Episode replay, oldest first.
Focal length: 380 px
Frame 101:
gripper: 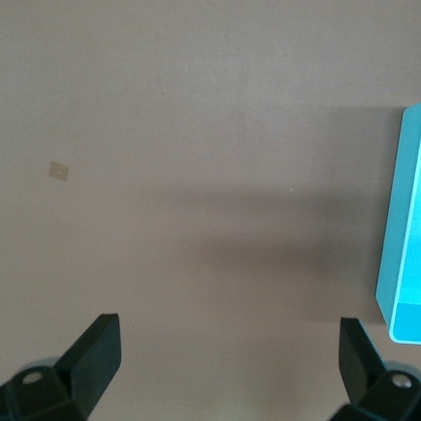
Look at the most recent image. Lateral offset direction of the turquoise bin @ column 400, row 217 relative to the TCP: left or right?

Right

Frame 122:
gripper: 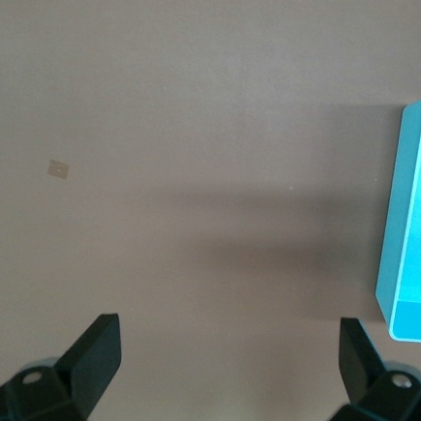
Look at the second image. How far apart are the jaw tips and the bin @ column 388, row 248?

41.8 cm

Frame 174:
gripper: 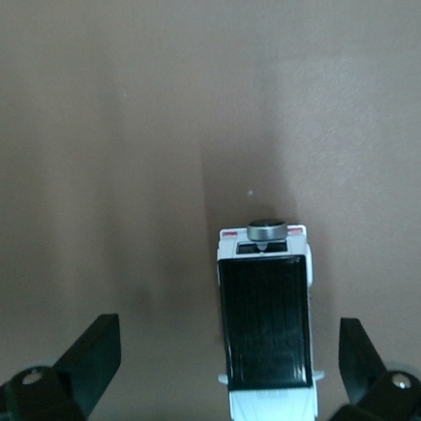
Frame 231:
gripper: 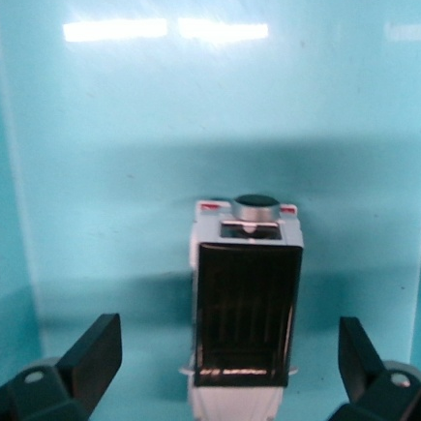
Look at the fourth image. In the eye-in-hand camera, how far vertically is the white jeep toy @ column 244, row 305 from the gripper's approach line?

1.2 cm up

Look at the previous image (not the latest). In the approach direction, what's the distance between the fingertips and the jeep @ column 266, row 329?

1.6 cm

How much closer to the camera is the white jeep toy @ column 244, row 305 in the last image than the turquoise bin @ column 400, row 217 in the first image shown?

34.3 cm

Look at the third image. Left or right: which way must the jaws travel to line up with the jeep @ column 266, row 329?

Right

